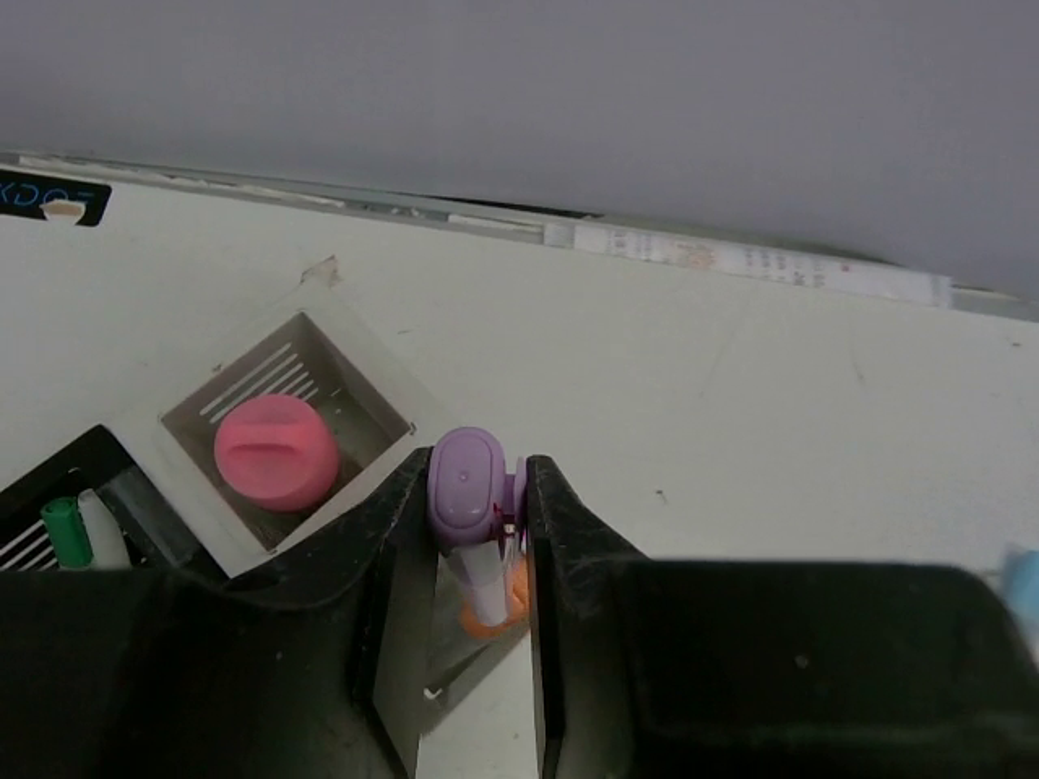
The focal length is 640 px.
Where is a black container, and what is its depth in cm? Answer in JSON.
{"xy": [122, 471], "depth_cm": 25.1}
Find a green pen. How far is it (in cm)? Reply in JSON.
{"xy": [65, 529], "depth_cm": 25.3}
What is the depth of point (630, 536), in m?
0.39
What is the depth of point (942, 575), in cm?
3.4
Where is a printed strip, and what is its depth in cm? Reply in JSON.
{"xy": [731, 260], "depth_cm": 47.7}
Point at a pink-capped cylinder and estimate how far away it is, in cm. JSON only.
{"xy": [276, 450], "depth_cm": 23.4}
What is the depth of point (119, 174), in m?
0.44
